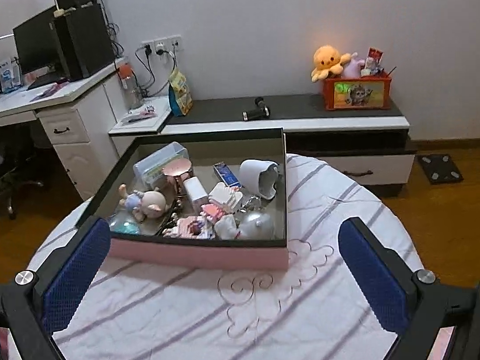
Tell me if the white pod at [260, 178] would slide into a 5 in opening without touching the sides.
Yes.
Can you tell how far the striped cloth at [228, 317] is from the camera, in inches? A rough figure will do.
That's 10 in.
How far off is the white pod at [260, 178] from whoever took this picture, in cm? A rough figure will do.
Close to 39 cm.
